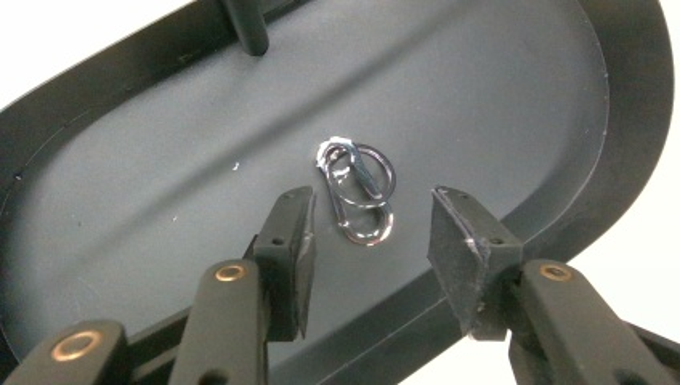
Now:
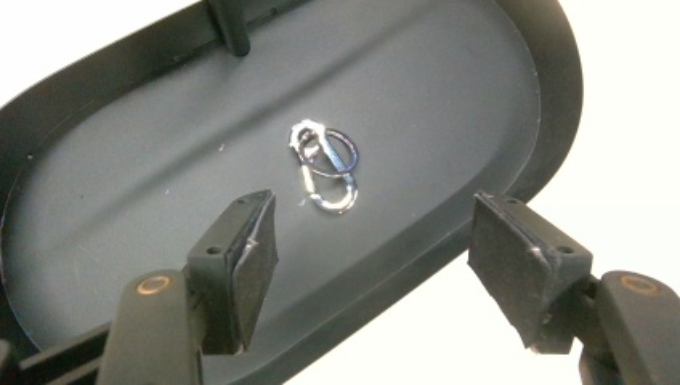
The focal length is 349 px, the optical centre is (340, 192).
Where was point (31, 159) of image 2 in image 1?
[19, 180]
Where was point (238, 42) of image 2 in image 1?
[254, 40]
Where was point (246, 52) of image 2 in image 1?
[263, 50]
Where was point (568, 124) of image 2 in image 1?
[647, 143]
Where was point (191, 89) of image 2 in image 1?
[200, 96]
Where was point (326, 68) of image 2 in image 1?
[358, 69]
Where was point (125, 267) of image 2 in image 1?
[131, 301]
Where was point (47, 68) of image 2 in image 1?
[31, 71]
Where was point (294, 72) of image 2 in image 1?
[321, 75]
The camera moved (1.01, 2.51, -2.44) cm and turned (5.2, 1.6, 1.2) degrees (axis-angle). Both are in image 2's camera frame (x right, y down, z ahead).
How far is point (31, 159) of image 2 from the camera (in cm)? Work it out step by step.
Match in image 1: (19, 180)
Lens distortion: small
Corrected for the turn = (19, 180) rotated by (-5.2, -1.6, -1.2) degrees = (0, 219)
Parallax in y = 219 - 159 = 60 px
Pixels from centre = 219 - 192 = 27 px
Depth = (focal length × move down - pixels from centre × move ahead) / parallax = (349 × 2.51 - 27 × (-2.44)) / 60 = (875.99 - (-65.88)) / 60 = 941.87 / 60 = 15.7 cm
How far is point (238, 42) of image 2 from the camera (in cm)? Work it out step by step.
Match in image 1: (254, 40)
Lens distortion: small
Corrected for the turn = (254, 40) rotated by (-5.2, -1.6, -1.2) degrees = (244, 77)
Parallax in y = 77 - 42 = 35 px
Pixels from centre = 77 - 192 = -115 px
Depth = (focal length × move down - pixels from centre × move ahead) / parallax = (349 × 2.51 - (-115) × (-2.44)) / 35 = (875.99 - 280.6) / 35 = 595.39 / 35 = 17.0 cm
